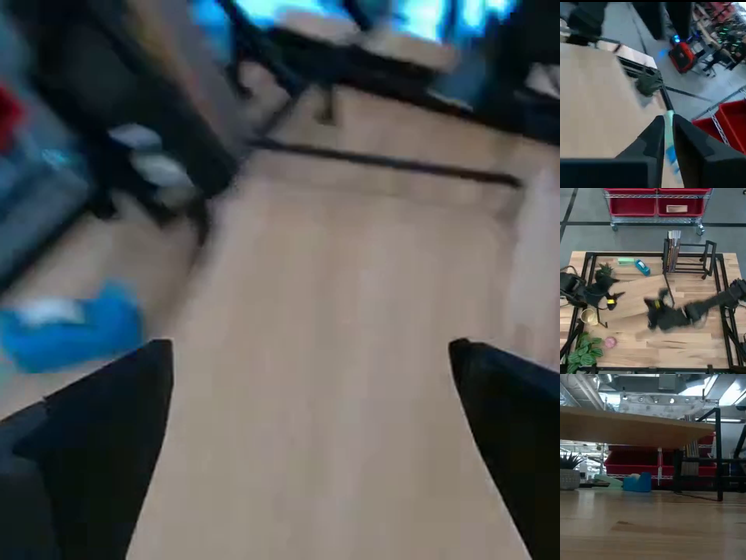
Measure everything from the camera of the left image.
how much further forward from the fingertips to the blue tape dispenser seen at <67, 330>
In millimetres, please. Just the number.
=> 294
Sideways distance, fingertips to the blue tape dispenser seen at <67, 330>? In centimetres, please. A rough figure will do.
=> 18 left
